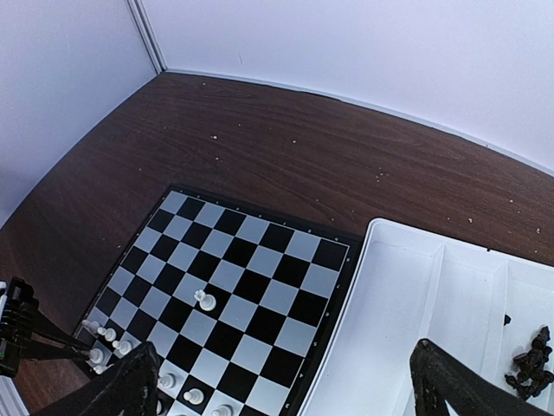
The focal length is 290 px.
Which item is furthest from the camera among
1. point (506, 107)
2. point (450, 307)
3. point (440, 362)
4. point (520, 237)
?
point (506, 107)

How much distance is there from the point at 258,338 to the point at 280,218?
140 millimetres

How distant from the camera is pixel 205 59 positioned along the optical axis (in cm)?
63.9

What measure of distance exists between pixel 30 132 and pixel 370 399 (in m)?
0.79

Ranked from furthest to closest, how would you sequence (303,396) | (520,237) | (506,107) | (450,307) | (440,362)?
1. (506,107)
2. (520,237)
3. (450,307)
4. (303,396)
5. (440,362)

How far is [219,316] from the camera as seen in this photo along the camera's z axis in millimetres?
282

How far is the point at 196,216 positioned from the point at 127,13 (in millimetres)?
642

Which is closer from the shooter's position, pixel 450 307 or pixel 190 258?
pixel 450 307

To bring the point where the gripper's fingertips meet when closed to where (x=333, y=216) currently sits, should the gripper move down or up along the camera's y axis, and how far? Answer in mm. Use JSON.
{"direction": "up", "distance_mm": 42}

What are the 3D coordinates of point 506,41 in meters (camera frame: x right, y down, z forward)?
(0.316, -0.231, 0.281)

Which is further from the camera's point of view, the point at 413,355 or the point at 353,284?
the point at 353,284

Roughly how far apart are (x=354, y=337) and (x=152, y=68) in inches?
33.18

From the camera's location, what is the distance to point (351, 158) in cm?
41.2

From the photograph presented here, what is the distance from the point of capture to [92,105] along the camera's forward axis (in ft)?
2.02

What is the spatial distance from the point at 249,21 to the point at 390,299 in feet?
1.77

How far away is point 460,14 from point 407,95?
175 mm

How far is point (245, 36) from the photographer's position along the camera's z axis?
0.53 metres

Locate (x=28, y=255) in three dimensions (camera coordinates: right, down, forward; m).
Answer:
(-0.458, 0.089, 0.388)

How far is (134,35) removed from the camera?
0.64 metres

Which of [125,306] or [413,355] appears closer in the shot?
[413,355]

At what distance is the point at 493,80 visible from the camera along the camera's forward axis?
335mm

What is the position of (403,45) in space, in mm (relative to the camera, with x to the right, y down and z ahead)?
(192, -251, 386)

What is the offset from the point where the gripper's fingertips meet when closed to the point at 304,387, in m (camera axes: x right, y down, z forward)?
(0.019, 0.110, 0.138)

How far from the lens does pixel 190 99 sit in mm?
584

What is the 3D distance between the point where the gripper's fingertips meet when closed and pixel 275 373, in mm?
180

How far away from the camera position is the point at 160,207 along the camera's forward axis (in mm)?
383

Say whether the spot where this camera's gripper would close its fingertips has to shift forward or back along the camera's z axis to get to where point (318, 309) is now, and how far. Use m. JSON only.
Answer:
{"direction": "forward", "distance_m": 0.183}
